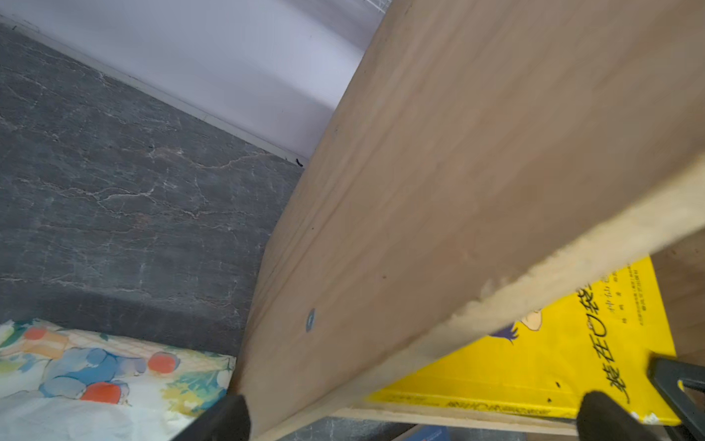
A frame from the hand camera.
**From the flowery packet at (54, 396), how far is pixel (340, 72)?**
roughly 378mm

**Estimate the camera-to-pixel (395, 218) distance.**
roughly 108mm

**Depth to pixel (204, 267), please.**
roughly 368mm

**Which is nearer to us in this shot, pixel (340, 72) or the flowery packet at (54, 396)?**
the flowery packet at (54, 396)

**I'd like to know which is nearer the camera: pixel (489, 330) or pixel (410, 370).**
pixel (489, 330)

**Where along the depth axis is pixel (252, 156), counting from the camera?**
roughly 472mm

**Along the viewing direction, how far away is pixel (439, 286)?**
roughly 75mm

